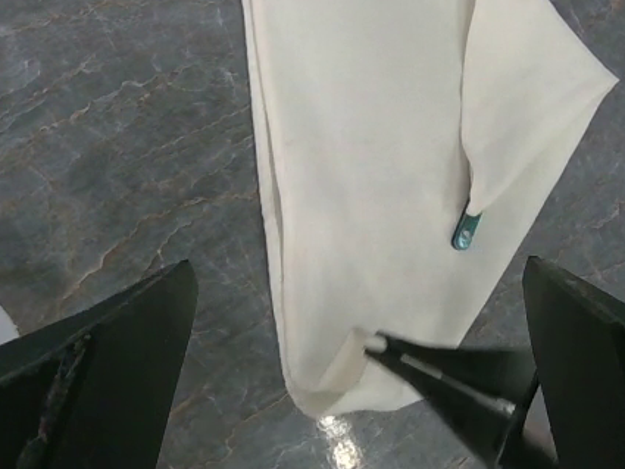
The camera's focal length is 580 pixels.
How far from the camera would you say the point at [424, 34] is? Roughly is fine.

0.44 metres

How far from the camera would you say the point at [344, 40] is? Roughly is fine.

0.41 metres

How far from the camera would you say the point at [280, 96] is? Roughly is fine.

0.39 metres

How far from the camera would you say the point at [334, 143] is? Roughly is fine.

0.40 metres

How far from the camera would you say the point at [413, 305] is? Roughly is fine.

0.41 metres

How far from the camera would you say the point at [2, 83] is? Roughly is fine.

0.34 metres

